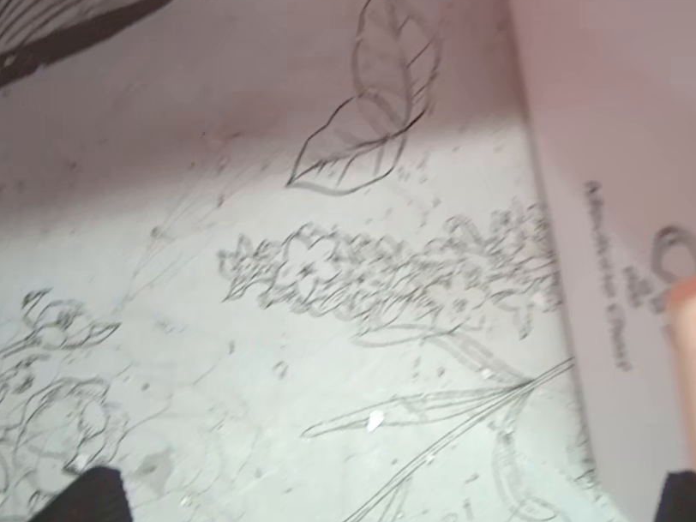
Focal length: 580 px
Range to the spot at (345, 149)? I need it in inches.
roughly 7.1 inches
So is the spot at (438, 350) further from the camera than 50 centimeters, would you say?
no
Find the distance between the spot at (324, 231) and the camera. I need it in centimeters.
roughly 18.5 centimeters
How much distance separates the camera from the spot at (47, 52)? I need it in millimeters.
roughly 158 millimeters
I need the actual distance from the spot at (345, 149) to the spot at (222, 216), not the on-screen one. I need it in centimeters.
roughly 4.2 centimeters
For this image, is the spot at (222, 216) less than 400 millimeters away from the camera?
yes
